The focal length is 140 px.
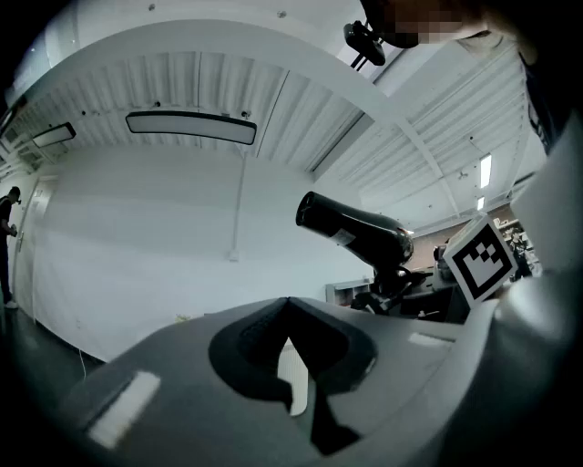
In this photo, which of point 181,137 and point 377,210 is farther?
point 377,210

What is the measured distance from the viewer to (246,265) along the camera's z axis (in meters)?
1.202

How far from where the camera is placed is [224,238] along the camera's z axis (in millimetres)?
1187

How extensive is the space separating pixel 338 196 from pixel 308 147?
2.820 ft

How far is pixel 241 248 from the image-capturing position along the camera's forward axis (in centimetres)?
122.9

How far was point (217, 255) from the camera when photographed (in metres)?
1.119

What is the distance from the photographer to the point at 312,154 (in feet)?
5.540

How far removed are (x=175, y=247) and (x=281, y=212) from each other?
1.106 m

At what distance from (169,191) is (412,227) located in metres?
6.946

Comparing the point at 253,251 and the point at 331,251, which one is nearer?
the point at 253,251

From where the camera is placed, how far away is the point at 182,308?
0.869m

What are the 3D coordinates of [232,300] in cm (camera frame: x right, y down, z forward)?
(-49.8, 58.8, 106.2)

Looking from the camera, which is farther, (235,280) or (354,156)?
(354,156)

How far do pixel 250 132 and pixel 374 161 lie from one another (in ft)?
5.795

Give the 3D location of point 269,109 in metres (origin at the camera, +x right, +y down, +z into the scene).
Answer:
(-0.212, -1.214, 1.088)

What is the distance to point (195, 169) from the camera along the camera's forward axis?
1.231 metres

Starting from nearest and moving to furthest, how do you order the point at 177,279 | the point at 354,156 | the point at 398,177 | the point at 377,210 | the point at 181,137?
1. the point at 177,279
2. the point at 181,137
3. the point at 354,156
4. the point at 398,177
5. the point at 377,210

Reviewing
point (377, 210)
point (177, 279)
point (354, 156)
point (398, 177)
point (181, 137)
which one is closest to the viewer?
point (177, 279)

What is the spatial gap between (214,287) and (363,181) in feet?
8.610

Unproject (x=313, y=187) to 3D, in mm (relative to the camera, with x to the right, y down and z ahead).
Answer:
(323, -628, 1853)

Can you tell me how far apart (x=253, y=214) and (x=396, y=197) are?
10.139 ft

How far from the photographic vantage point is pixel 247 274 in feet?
3.880

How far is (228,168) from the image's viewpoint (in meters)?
1.398
